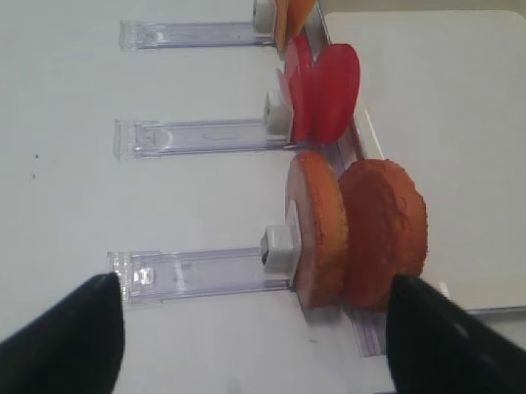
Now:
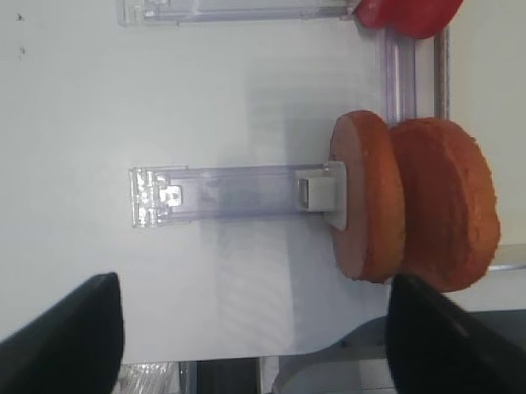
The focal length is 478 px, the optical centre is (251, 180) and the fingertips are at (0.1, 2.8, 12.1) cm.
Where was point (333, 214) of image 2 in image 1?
[291, 258]
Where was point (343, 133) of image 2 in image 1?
[293, 175]
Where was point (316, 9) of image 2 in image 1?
[265, 143]
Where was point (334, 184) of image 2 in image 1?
[290, 229]
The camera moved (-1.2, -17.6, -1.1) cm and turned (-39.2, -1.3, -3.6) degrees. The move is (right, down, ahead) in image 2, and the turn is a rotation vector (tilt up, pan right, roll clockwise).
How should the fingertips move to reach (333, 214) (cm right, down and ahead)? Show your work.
In image 1: (291, 258)
Lens distortion: small
With the camera's turn undone = (291, 258) rotated by (39.2, 1.3, 3.6) degrees = (315, -92)
Parallax in y = -92 - 214 = -306 px
Pixels from centre = -92 - 180 = -272 px
Depth = (focal length * move down - pixels from centre * move ahead) / parallax = (478 * (-17.6) - (-272) * (-1.1)) / (-306) = (-8412.8 - 299.2) / (-306) = -8712 / (-306) = 28.5 cm
Right of the camera = (x - centre x) * depth / focal length = (333 - 251) * 28.5 / 478 = 4.9 cm
Down from the camera = (y - centre y) * depth / focal length = (214 - 180) * 28.5 / 478 = 2.0 cm
Offset = (right, down, depth) - fingertips = (4.9, 2.0, 28.5) - (0.1, 2.8, 12.1) = (4.8, -0.8, 16.4) cm
Between the fingers? no
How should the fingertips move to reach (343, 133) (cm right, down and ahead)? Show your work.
In image 1: (293, 175)
Lens distortion: small
With the camera's turn undone = (293, 175) rotated by (39.2, 1.3, 3.6) degrees = (332, -214)
Parallax in y = -214 - 133 = -347 px
Pixels from centre = -214 - 180 = -394 px
Depth = (focal length * move down - pixels from centre * move ahead) / parallax = (478 * (-17.6) - (-394) * (-1.1)) / (-347) = (-8412.8 - 433.4) / (-347) = -8846.2 / (-347) = 25.5 cm
Right of the camera = (x - centre x) * depth / focal length = (343 - 251) * 25.5 / 478 = 4.9 cm
Down from the camera = (y - centre y) * depth / focal length = (133 - 180) * 25.5 / 478 = -2.5 cm
Offset = (right, down, depth) - fingertips = (4.9, -2.5, 25.5) - (0.1, 2.8, 12.1) = (4.8, -5.3, 13.4) cm
Between the fingers? no
